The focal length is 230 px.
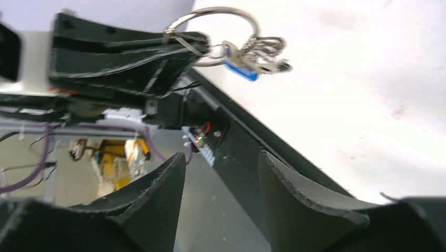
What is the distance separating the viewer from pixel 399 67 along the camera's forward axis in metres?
0.27

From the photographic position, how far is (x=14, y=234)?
0.03m

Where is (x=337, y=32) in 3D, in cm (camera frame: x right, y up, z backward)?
(16.5, 13.8, -32.5)

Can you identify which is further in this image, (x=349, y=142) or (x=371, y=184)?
(x=349, y=142)

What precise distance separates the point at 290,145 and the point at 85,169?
3285 mm

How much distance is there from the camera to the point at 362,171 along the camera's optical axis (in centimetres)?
28.8

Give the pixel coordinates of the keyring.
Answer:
(221, 8)

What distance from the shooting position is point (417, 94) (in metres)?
0.25

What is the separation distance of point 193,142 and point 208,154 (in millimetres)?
71

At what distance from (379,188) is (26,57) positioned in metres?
0.38

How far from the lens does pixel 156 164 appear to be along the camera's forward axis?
0.78 m

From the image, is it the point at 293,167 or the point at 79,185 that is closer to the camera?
the point at 293,167

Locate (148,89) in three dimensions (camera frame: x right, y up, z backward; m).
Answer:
(-0.075, 0.039, -0.224)

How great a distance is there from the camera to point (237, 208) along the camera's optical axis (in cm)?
45.6

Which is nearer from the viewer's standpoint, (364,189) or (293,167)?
(364,189)

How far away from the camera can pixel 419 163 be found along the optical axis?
24.6 cm

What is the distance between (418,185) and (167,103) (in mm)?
426

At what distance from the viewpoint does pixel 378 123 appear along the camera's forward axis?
10.97 inches

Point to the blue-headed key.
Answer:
(239, 69)
